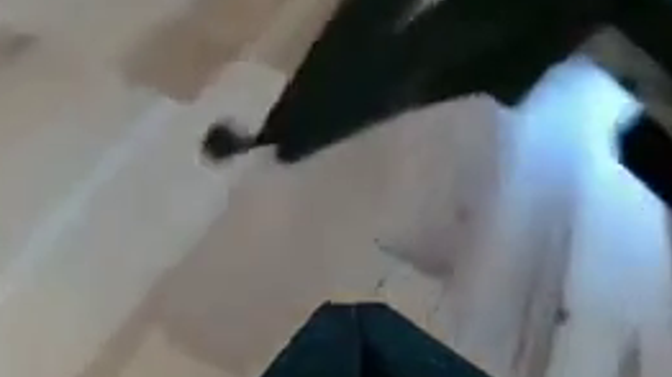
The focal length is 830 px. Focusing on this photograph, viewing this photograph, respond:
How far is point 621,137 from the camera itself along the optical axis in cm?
25.2

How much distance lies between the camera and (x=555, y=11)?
20.8 cm

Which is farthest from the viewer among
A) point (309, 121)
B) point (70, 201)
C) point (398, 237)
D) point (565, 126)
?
point (565, 126)

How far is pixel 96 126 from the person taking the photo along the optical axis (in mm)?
325

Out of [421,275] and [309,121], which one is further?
[421,275]

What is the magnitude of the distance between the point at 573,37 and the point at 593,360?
16.1 cm

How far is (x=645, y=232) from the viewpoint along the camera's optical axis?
406 millimetres

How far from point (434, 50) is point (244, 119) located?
0.164m

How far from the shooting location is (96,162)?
31.0 cm

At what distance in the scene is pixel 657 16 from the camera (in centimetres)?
21.9

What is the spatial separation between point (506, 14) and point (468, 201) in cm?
17.3

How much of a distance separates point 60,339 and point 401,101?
0.418ft

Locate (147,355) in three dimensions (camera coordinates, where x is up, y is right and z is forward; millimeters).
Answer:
(-52, -59, 256)

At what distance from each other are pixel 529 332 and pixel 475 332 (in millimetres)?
24

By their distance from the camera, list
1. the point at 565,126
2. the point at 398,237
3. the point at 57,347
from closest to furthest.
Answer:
the point at 57,347, the point at 398,237, the point at 565,126

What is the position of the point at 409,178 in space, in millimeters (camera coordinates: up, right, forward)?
(4, 31, 372)

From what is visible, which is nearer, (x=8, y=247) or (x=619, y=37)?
(x=619, y=37)

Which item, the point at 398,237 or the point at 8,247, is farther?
the point at 398,237

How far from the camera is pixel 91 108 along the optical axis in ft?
1.088

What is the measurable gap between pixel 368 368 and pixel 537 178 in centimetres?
33.5

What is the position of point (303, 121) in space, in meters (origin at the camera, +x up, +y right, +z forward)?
(0.016, -0.008, 0.204)

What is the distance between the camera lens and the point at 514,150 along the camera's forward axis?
1.372 ft

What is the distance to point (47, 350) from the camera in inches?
9.62
